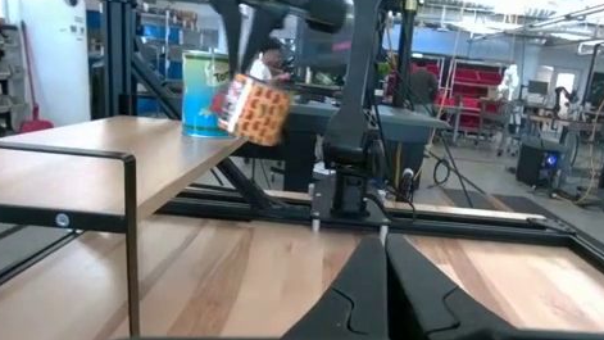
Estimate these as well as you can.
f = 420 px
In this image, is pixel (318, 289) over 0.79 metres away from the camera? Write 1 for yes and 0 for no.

0

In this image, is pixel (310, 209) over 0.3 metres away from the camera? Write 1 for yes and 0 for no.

1

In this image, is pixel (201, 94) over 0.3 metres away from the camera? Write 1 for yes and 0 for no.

1

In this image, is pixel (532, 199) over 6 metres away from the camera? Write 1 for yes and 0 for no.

0

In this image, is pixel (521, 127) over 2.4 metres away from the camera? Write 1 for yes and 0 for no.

1

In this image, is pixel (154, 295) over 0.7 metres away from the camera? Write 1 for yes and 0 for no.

0

